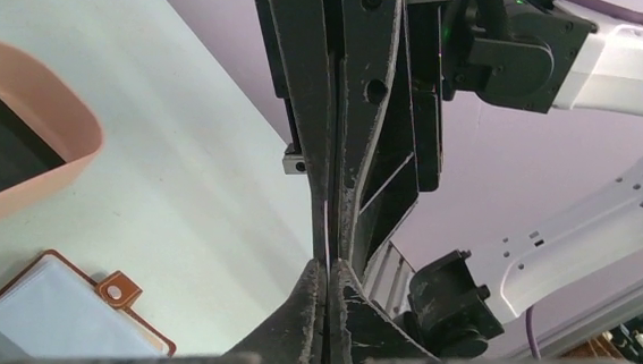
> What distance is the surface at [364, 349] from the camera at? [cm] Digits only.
7.8
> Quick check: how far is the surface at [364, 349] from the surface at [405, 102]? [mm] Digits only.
145
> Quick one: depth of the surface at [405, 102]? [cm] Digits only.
20.6
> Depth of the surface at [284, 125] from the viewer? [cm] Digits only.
76.5
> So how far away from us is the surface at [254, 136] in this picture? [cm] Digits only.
65.9
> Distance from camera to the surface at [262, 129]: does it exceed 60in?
no
